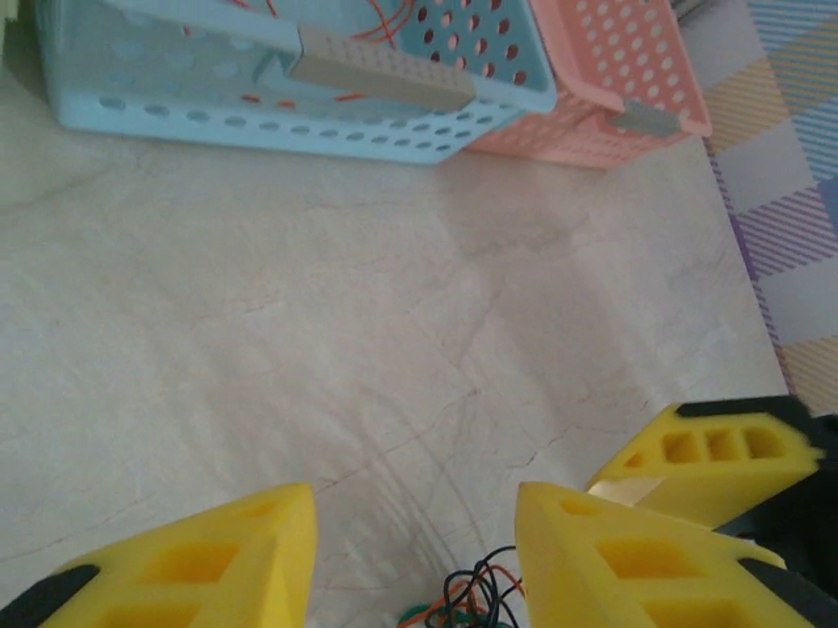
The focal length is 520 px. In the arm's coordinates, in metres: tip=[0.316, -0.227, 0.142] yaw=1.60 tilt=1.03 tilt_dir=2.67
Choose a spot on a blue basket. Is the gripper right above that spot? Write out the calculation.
Blue basket: at (193, 71)
Going straight down, the gripper lands at: (202, 521)
Offset right in the image ~ -0.042 m
Offset up in the image ~ 0.135 m
Image right, in the arm's axes = (cos(yaw), sin(yaw)) = (cos(1.60), sin(1.60)) = (-0.029, 1.000)
Image up, in the arm's axes = (-sin(yaw), cos(yaw)) = (-1.000, -0.029)
Move = offset right * image right + offset up * image up = -0.042 * (-0.029, 1.000) + 0.135 * (-1.000, -0.029) = (-0.134, -0.046) m
Target = tip + move = (0.316, -0.227) + (-0.134, -0.046) = (0.182, -0.273) m
Distance to move = sqrt((-0.134)**2 + (-0.046)**2) = 0.142 m
Lined up (within 0.02 m)? 0.142 >= 0.02, so no
